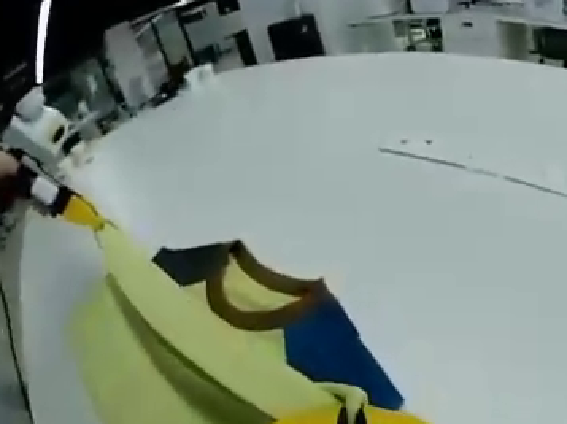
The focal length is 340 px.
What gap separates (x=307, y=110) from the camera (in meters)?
0.67

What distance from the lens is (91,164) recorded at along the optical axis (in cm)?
113.1

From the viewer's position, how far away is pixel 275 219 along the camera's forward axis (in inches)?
15.15

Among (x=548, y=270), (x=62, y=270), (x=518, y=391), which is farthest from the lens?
(x=62, y=270)

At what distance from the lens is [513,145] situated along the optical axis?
14.07 inches

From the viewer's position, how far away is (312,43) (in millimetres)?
2550

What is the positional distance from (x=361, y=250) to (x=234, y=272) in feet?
0.41

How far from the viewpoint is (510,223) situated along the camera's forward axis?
260mm

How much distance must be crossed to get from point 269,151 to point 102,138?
1403 mm

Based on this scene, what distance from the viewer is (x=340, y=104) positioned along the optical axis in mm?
642

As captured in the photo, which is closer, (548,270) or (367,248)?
(548,270)

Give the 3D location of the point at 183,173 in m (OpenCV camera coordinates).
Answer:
(-0.188, -0.074, 0.611)

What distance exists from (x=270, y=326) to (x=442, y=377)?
0.450 ft

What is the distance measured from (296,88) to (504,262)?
0.73m

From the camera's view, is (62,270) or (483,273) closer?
(483,273)

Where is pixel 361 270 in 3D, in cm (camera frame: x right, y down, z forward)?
(6.6, 5.0, 27.9)

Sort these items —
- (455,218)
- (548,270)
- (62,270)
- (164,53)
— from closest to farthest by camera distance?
(548,270) < (455,218) < (62,270) < (164,53)

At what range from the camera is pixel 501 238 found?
9.82 inches

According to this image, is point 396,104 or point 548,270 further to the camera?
point 396,104

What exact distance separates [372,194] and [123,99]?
6.28 m

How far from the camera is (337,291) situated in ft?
0.89

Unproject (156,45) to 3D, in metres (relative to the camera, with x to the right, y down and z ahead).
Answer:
(-2.445, -3.082, 5.357)

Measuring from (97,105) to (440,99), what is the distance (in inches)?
244.22
